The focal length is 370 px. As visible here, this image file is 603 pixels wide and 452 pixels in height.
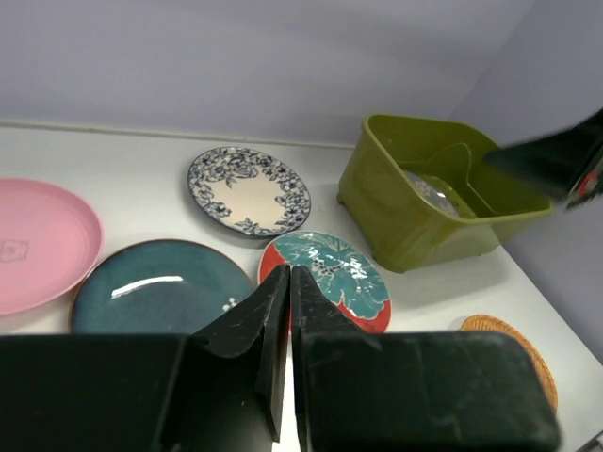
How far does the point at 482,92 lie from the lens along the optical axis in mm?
902

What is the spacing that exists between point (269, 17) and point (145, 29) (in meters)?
0.200

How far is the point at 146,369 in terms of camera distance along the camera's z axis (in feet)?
0.105

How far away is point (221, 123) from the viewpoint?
0.739 meters

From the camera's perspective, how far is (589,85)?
2.348 feet

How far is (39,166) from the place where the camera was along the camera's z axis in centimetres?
53.5

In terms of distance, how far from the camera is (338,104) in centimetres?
81.6

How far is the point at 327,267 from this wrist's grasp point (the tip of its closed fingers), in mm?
451

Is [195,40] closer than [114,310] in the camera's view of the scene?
No

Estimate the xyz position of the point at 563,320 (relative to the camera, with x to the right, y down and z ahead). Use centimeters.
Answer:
(53.7, 18.4, 75.3)

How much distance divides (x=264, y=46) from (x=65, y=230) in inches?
17.34

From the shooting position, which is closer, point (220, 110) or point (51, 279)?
point (51, 279)

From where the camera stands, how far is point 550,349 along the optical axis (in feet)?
2.222

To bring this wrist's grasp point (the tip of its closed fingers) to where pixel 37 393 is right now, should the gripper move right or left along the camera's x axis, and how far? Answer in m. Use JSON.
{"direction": "left", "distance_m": 0.017}

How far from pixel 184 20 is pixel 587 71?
75.6 cm

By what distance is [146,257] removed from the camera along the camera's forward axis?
0.480 metres

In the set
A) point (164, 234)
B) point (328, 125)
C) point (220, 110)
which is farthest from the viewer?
point (328, 125)

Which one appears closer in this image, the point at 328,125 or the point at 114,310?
the point at 114,310

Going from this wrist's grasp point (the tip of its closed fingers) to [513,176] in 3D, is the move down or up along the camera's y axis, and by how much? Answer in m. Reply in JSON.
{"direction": "up", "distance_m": 0.071}

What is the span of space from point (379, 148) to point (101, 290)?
17.59 inches

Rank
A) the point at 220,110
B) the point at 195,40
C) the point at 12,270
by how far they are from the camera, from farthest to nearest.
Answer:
the point at 220,110
the point at 195,40
the point at 12,270

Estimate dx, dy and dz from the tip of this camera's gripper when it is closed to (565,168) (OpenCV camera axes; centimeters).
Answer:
(24.9, -7.5, 18.9)

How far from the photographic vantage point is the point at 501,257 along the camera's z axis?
827 millimetres

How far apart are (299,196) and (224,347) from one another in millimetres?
616

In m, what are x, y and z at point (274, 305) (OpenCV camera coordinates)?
(-0.008, 0.020, 0.101)

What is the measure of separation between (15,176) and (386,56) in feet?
2.267

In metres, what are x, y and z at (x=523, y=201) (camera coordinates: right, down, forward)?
(0.458, -0.064, 0.764)
